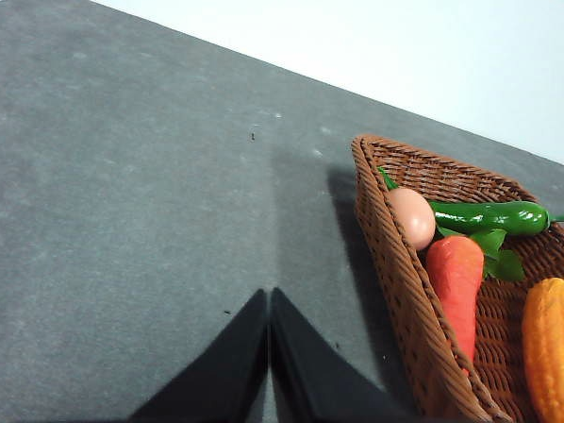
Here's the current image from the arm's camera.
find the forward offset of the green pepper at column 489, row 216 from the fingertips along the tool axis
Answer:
Around 10.0 in to go.
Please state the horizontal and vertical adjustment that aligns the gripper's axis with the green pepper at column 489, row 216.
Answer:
Shift 7.8 in to the right and 3.2 in down.
